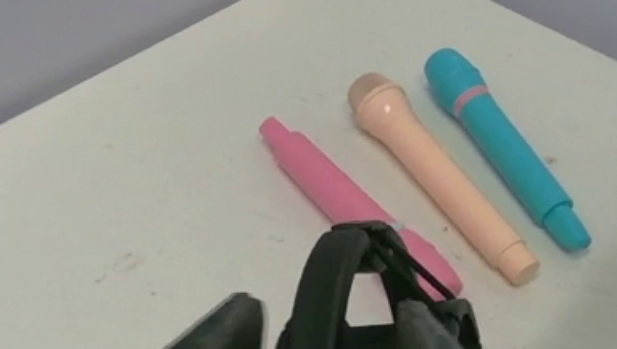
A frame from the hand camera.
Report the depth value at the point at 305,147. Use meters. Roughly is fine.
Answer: 0.58 m, roughly.
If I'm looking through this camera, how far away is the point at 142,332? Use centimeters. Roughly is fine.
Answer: 49 cm, roughly.
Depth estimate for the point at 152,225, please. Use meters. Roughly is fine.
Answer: Depth: 0.56 m.
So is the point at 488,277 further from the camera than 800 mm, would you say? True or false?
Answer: False.
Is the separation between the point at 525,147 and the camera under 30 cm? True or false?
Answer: False.
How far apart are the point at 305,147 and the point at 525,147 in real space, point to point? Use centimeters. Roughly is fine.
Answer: About 18 cm, straight-line.
